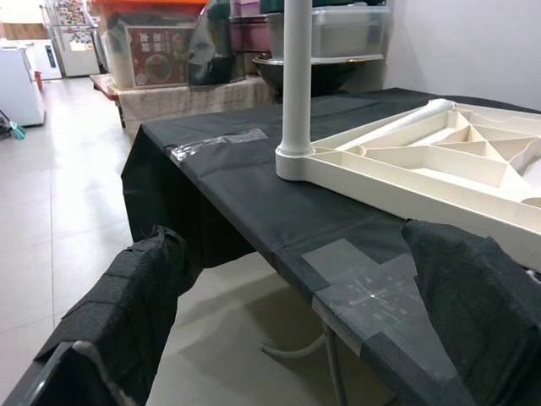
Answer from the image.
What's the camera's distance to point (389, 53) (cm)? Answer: about 109.3 cm
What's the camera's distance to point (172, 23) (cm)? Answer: about 110.1 cm
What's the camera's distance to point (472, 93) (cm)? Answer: about 91.2 cm
